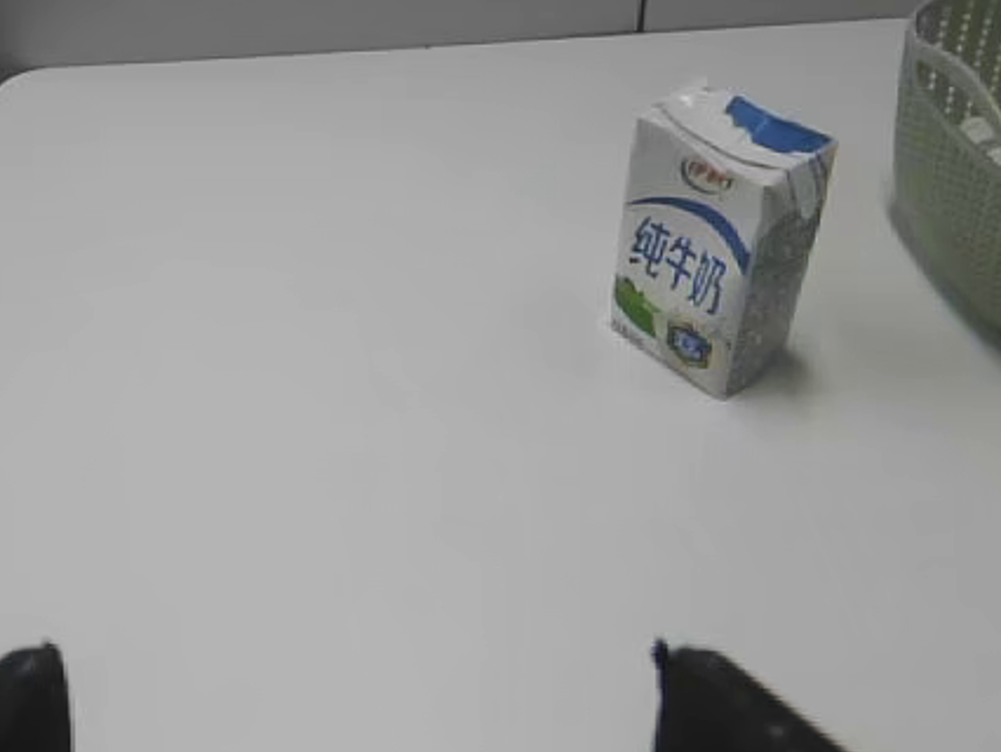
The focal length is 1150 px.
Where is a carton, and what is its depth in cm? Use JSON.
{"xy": [724, 193], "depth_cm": 40.2}
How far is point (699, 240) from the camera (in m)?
0.422
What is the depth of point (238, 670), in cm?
39.7
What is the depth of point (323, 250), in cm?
55.3
